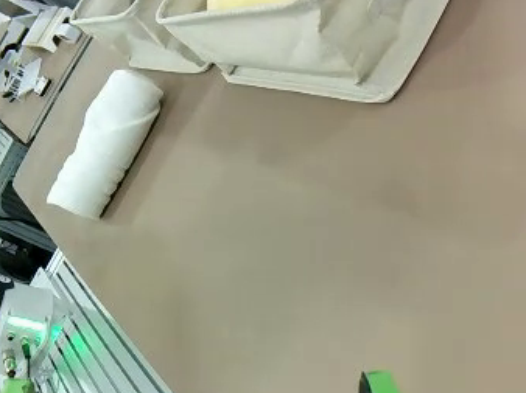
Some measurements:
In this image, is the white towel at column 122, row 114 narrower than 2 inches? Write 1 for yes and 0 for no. 0
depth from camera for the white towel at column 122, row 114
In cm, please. It's roughly 72.8 centimetres from the lens.
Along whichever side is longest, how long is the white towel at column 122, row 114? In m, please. Approximately 0.207 metres.
